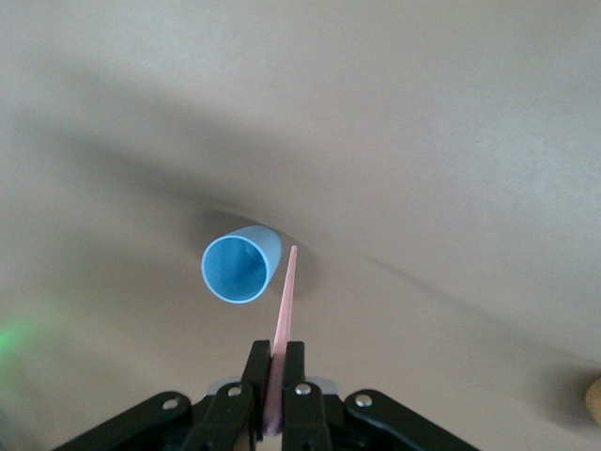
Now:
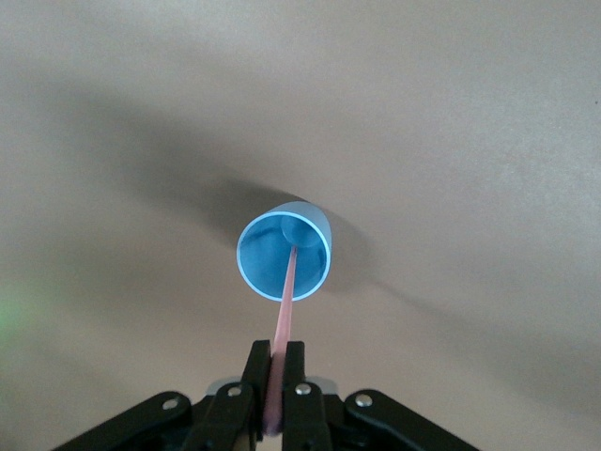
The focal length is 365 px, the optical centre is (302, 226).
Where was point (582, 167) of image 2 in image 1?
[471, 190]
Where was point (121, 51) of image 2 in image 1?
[115, 113]
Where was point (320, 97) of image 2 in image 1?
[267, 143]
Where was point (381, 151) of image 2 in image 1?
[317, 183]
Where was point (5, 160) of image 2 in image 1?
[27, 199]
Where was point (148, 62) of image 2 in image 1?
[136, 121]
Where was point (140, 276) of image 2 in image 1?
[135, 289]
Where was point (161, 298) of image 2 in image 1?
[152, 307]
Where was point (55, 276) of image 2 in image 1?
[68, 292]
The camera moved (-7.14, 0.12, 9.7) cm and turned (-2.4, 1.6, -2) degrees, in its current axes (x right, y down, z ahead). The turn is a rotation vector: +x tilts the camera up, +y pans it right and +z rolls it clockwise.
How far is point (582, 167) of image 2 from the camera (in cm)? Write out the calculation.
Match in image 1: (471, 190)
Lens distortion: small
Corrected for the turn = (471, 190) rotated by (2.4, -1.6, 2) degrees = (461, 181)
Parallax in x = 461 − 582 = -121 px
Pixels from centre = 461 − 302 = 159 px
Depth = (focal length × move right − pixels from centre × move ahead) ÷ parallax = (365 × (-7.14) − 159 × 9.7) ÷ (-121) = (-2606.1 − 1542.3) ÷ (-121) = -4148.4 ÷ (-121) = 34.3 cm
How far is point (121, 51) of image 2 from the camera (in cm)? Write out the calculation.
Match in image 1: (115, 113)
Lens distortion: small
Corrected for the turn = (115, 113) rotated by (2.4, -1.6, 2) degrees = (104, 87)
Parallax in y = 87 − 51 = 36 px
Pixels from centre = 87 − 226 = -139 px
Depth = (focal length × move down − pixels from centre × move ahead) ÷ parallax = (365 × 0.12 − (-139) × 9.7) ÷ 36 = (43.8 − (-1348.3)) ÷ 36 = 1392.1 ÷ 36 = 38.7 cm
